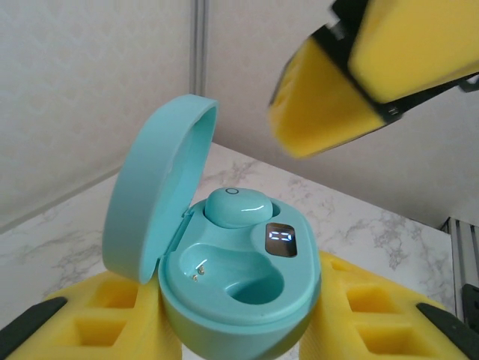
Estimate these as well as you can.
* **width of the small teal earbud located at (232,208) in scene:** 2 cm
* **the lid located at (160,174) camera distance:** 6 cm
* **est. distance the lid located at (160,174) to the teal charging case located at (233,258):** 3 cm
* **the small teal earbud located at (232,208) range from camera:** 9 cm
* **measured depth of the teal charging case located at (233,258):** 7 cm
